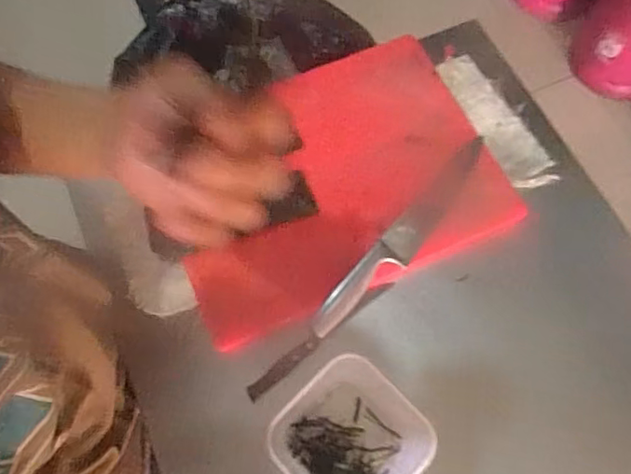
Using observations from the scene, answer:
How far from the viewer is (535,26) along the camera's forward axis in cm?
178.0

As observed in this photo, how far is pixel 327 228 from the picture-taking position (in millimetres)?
643

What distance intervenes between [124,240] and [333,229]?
24.3 cm

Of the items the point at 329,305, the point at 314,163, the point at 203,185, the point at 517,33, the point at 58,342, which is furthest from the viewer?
the point at 517,33

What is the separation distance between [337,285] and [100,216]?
0.29 meters

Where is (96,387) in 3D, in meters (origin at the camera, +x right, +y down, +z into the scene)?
(-0.209, 0.143, 0.540)

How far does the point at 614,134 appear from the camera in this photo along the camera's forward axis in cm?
163.1

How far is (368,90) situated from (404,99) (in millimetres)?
47

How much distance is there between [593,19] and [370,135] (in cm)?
121.7

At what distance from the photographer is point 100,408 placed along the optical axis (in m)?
0.55

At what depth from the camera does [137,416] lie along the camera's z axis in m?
0.61

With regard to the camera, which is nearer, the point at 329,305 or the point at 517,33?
the point at 329,305

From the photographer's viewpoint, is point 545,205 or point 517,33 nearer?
point 545,205

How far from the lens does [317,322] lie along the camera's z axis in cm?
59.7

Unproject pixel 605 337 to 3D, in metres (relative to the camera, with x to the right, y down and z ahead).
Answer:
(0.353, 0.122, 0.694)

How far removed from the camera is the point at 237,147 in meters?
0.25

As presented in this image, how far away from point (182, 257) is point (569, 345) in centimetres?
47.7

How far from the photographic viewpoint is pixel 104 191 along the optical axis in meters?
0.67

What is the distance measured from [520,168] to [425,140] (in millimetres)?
122

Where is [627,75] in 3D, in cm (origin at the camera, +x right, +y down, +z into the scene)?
(86.2, -44.7, 155.2)

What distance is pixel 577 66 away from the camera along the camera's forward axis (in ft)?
5.34

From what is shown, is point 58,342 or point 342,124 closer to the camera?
point 58,342

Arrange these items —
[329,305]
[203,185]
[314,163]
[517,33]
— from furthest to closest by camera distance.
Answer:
1. [517,33]
2. [314,163]
3. [329,305]
4. [203,185]
